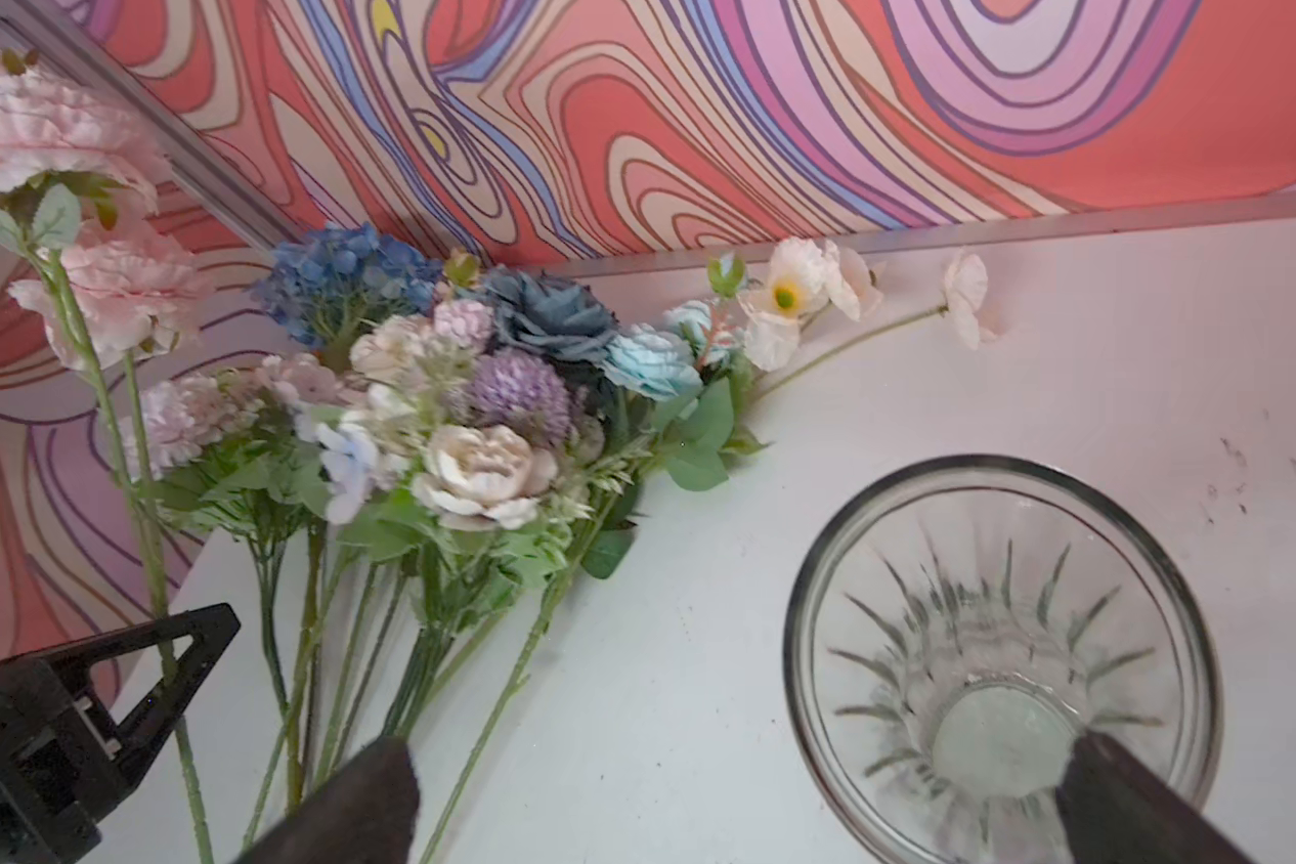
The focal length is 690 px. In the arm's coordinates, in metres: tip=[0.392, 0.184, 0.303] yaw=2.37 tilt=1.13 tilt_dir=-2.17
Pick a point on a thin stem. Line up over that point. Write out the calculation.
Thin stem: pixel (850, 346)
Going straight down, the gripper lands at: (856, 828)
Gap right in the image ≈ -0.016 m
Gap up in the image ≈ 0.294 m
Image right, in the arm's axes = (cos(yaw), sin(yaw)) = (cos(2.37), sin(2.37)) = (-0.717, 0.697)
Image up, in the arm's axes = (-sin(yaw), cos(yaw)) = (-0.697, -0.717)
Move = gap right × image right + gap up × image up = -0.016 × (-0.717, 0.697) + 0.294 × (-0.697, -0.717) = (-0.193, -0.222) m
Goal = tip + move = (0.392, 0.184) + (-0.193, -0.222) = (0.199, -0.038) m
Length of the move = √((-0.193)² + (-0.222)²) = 0.294 m
Already lined up (within 0.02 m)? 0.294 ≥ 0.02, so no
